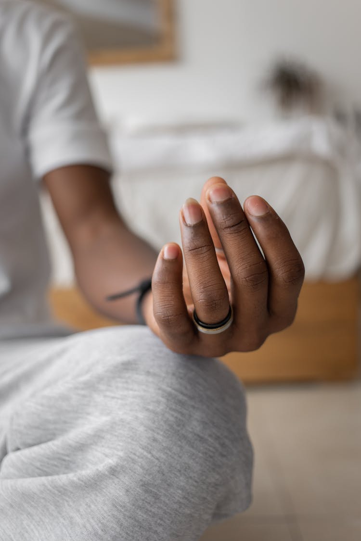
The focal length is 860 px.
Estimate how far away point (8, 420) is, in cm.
53.7
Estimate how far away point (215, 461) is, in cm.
50.9
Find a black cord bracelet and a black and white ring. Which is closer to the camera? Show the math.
Black cord bracelet: at (141, 295), depth ≈ 61.6 cm
Black and white ring: at (214, 325), depth ≈ 48.7 cm
Compare the depths: 48.7 < 61.6
Closer: black and white ring
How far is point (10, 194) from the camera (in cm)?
74.2
